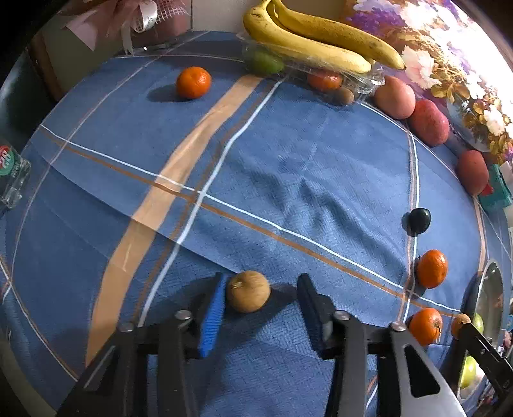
- the small brown round fruit at (248, 290) - width: 3 cm
